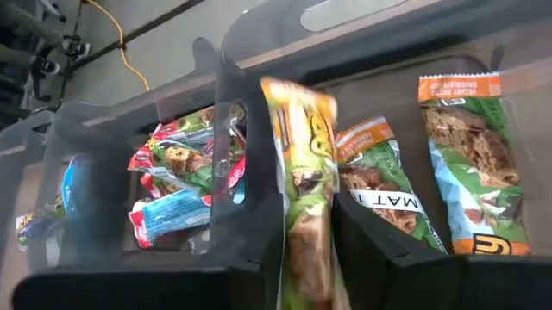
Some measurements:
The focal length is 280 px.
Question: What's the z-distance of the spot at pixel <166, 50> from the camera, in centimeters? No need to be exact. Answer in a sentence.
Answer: Measured from the camera, the spot at pixel <166, 50> is 183 centimeters away.

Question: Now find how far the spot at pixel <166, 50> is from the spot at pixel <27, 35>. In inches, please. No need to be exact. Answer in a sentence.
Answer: The distance separating the spot at pixel <27, 35> and the spot at pixel <166, 50> is roughly 56 inches.

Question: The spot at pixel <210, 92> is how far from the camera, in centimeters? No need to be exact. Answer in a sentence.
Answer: Along the camera's viewing axis, the spot at pixel <210, 92> is 22 centimeters out.

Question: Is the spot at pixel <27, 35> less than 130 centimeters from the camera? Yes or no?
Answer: No.

